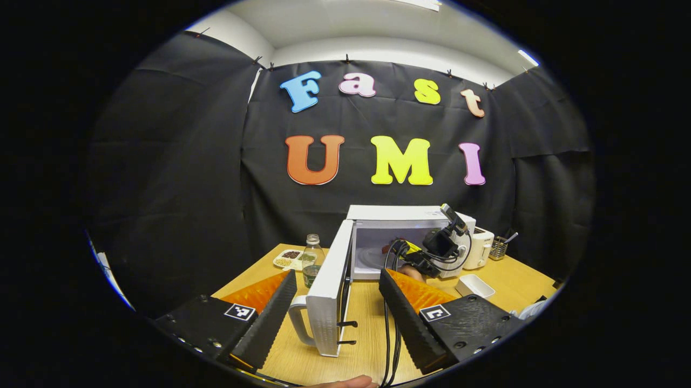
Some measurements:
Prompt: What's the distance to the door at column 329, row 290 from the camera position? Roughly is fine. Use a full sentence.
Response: Measured from the camera, the door at column 329, row 290 is 14 centimeters away.

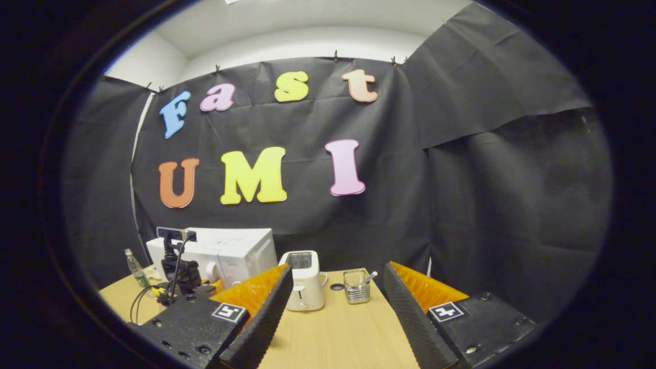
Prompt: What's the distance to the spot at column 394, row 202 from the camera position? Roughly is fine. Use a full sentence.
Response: Measured from the camera, the spot at column 394, row 202 is 85 centimeters away.

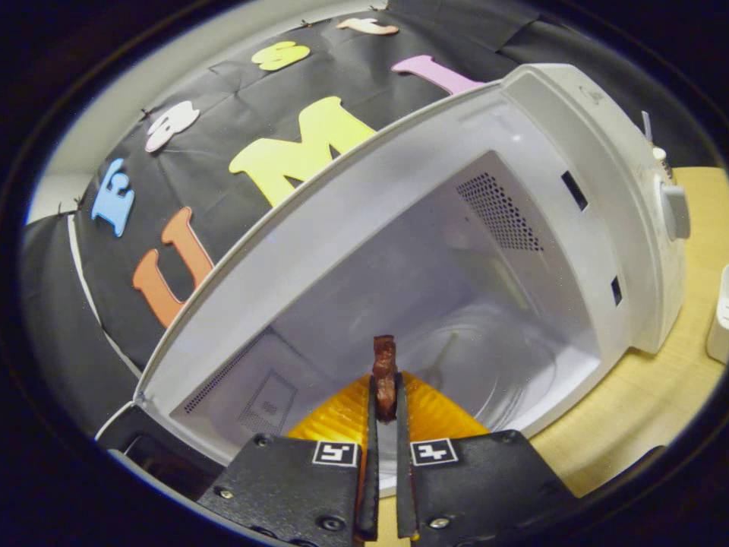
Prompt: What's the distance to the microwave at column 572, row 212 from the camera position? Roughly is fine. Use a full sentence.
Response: Measured from the camera, the microwave at column 572, row 212 is 9 centimeters away.

